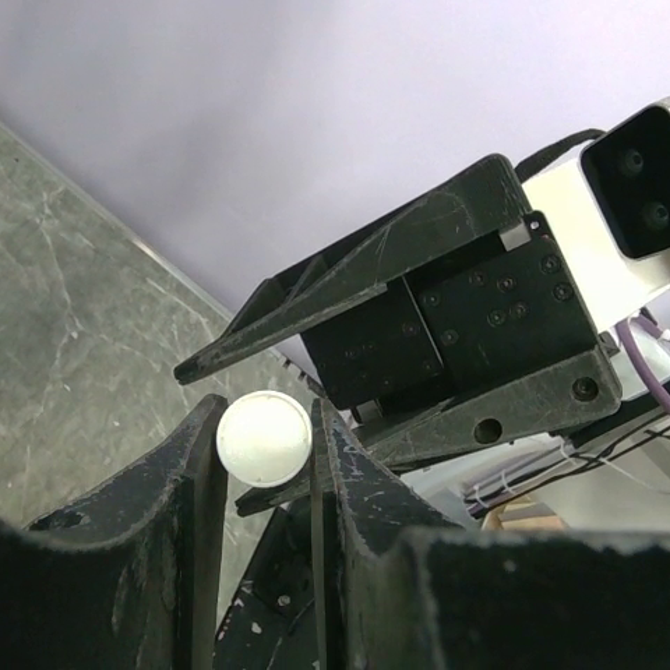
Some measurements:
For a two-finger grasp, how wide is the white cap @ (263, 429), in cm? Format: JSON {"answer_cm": 1.8}
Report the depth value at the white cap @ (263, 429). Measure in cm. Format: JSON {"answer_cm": 11.3}
